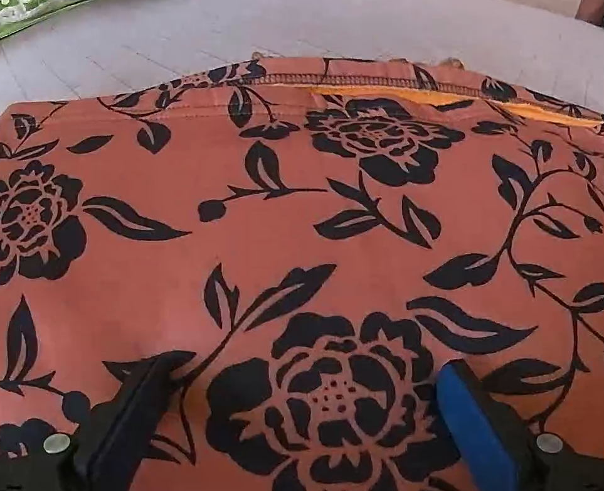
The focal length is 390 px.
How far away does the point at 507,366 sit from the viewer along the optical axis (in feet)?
0.35

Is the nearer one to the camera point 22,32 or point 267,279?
point 267,279

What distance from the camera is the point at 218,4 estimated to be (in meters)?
0.38

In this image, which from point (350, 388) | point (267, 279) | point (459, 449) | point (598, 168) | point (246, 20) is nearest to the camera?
point (459, 449)

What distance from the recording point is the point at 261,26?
1.119 ft

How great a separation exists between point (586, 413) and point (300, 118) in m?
0.18

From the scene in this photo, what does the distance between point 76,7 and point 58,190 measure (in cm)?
43.0

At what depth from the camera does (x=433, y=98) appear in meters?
0.21

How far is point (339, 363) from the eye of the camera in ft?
0.37

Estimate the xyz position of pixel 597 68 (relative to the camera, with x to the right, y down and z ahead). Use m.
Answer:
(0.424, -0.258, 0.387)

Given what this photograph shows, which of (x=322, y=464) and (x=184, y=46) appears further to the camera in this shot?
(x=184, y=46)

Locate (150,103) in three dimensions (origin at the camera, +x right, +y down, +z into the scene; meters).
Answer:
(-0.085, -0.081, 0.195)

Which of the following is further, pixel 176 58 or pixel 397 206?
pixel 176 58

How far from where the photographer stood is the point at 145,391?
0.300 ft

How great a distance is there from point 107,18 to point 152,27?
91mm

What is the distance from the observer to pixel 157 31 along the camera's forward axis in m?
0.34

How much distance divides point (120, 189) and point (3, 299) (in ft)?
0.23

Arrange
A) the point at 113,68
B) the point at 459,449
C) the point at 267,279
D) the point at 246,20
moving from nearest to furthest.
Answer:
the point at 459,449 < the point at 267,279 < the point at 113,68 < the point at 246,20

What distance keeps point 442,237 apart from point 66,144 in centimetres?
19.0

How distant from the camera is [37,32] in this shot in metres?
0.36

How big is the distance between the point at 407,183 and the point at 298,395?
0.324 ft

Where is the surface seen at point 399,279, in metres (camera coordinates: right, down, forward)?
(0.034, 0.012, 0.130)

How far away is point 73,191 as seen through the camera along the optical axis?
0.506ft
